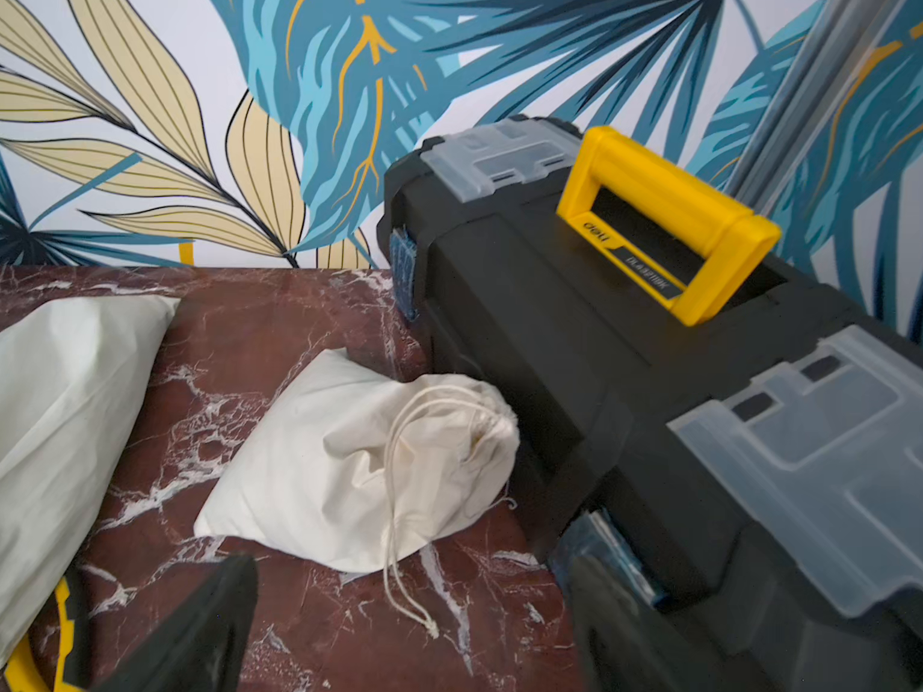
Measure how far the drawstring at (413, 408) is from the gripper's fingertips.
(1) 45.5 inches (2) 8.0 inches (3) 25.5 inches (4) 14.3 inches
2

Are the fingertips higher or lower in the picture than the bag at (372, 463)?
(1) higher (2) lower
2

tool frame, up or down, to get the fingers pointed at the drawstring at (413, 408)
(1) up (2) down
2

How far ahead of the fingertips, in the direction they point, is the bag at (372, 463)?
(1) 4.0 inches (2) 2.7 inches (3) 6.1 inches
3

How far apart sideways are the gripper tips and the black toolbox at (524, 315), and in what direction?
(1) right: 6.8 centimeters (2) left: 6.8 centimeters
1

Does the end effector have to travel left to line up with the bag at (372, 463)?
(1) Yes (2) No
1

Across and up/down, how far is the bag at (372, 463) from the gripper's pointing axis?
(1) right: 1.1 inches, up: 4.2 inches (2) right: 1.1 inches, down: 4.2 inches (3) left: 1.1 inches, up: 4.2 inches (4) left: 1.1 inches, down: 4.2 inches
4

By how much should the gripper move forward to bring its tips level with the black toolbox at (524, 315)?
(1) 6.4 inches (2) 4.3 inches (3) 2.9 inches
1

